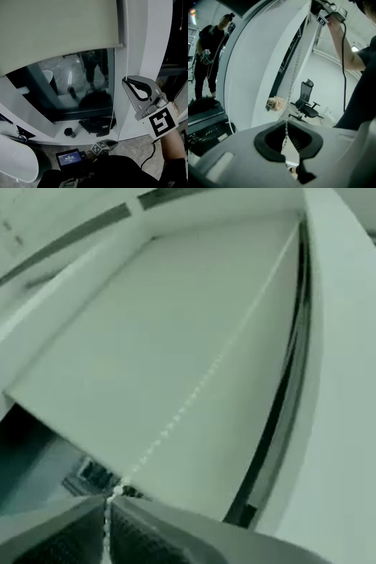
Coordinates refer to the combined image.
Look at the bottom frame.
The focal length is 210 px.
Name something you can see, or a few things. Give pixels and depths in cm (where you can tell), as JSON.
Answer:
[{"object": "blind", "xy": [160, 308], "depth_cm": 55.2}, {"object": "beads", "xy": [193, 392]}]

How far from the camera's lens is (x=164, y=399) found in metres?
0.353

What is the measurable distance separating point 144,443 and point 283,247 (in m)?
0.655

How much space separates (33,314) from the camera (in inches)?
22.46

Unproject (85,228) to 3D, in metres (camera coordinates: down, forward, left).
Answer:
(-1.079, 1.261, 0.652)

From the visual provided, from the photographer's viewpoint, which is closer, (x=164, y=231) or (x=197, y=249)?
(x=197, y=249)

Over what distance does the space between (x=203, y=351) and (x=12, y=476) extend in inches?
33.64

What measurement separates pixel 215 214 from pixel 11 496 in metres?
1.454

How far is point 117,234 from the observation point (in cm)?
86.8

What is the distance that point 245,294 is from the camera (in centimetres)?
49.1

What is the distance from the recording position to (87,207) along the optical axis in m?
1.077

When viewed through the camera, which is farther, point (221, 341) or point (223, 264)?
point (223, 264)

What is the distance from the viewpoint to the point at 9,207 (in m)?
1.307

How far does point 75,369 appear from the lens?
471mm

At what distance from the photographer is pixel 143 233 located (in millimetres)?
990

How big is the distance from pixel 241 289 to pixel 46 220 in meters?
1.949

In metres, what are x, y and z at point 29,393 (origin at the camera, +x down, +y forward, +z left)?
(0.042, 0.454, 0.407)
